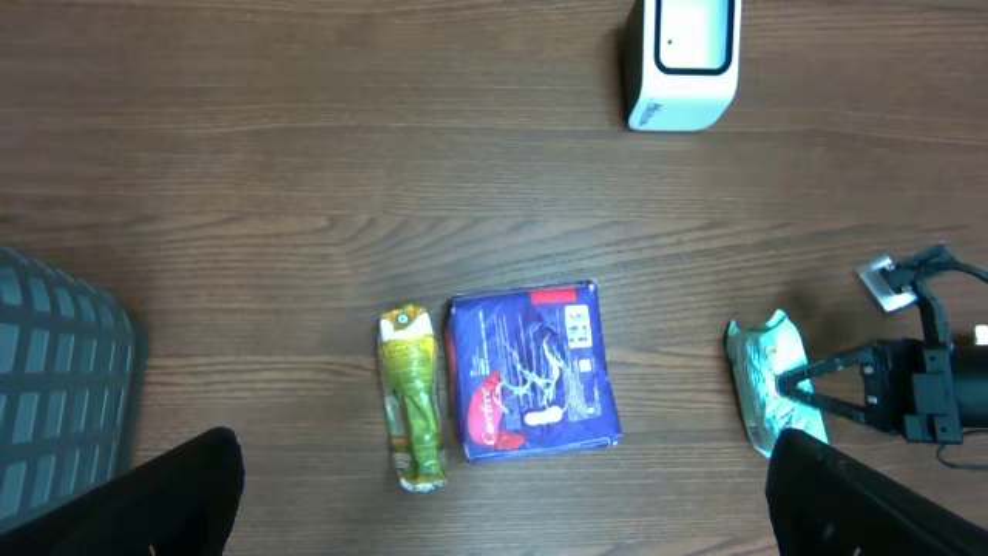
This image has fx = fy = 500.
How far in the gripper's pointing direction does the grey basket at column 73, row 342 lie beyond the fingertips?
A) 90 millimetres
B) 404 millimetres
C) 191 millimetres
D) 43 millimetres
C
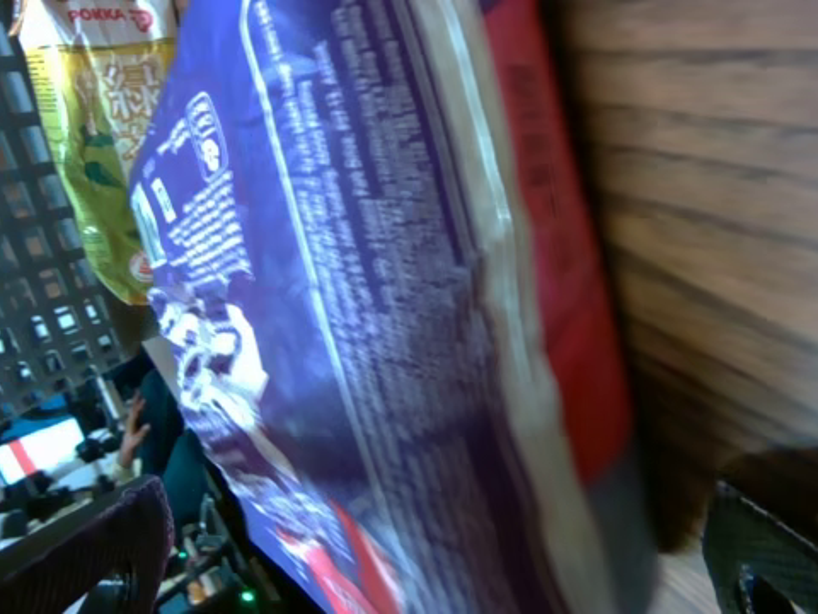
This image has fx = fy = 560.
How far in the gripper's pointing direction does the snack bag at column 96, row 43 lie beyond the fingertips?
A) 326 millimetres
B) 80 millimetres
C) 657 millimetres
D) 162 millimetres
D
